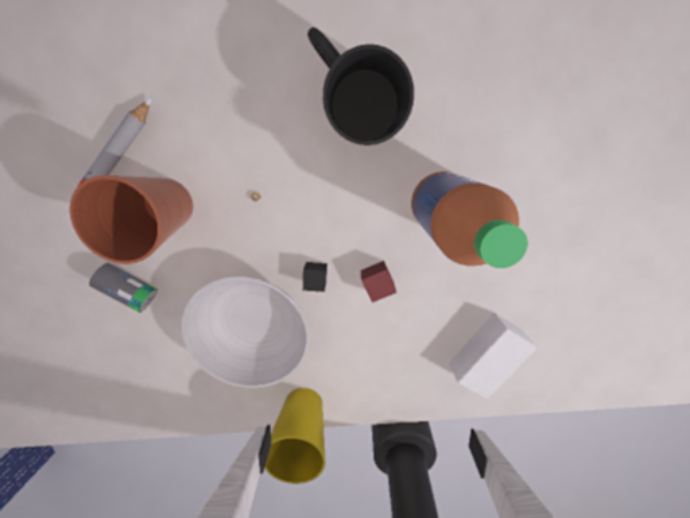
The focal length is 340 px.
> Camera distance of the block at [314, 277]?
roughly 0.378 m
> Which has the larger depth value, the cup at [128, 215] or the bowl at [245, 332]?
the bowl
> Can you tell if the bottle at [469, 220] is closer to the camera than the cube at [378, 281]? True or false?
true
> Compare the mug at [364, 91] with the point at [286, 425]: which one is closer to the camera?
the mug at [364, 91]
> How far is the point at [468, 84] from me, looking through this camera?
roughly 0.333 m
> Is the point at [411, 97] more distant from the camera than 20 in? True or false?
false
